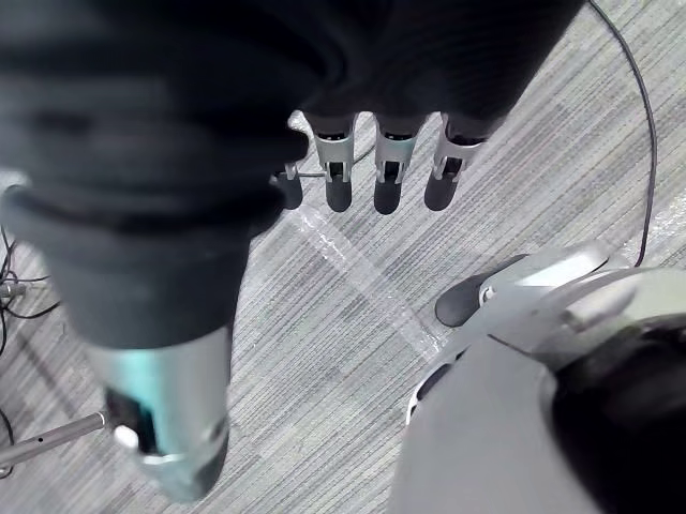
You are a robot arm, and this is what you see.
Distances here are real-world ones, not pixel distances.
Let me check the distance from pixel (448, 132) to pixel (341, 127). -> 3.6 cm
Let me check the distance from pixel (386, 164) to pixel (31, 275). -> 107.0 cm
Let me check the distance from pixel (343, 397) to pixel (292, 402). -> 10.1 cm
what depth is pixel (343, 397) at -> 59.3 cm
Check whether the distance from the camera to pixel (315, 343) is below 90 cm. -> yes
